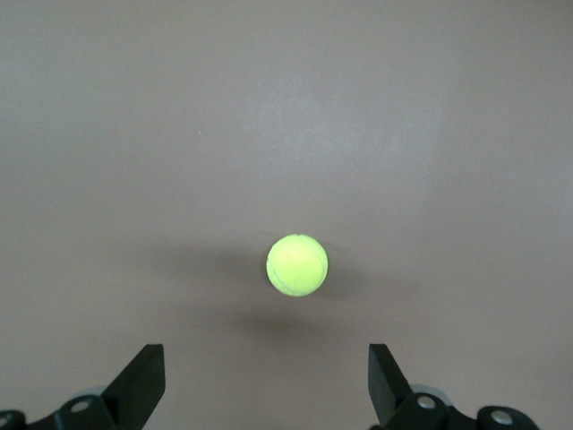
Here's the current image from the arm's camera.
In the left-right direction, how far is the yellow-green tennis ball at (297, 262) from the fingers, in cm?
1.8 cm to the right

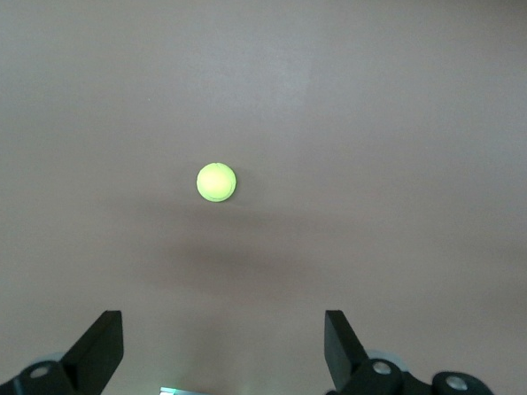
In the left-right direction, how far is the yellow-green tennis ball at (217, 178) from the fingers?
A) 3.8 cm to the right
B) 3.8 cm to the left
B

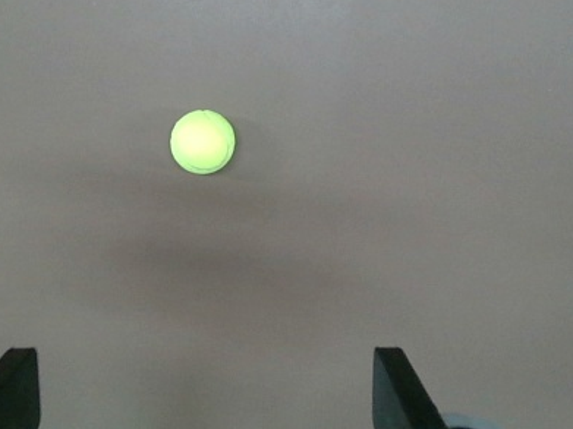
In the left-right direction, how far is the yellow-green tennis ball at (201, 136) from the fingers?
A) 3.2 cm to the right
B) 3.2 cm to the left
B

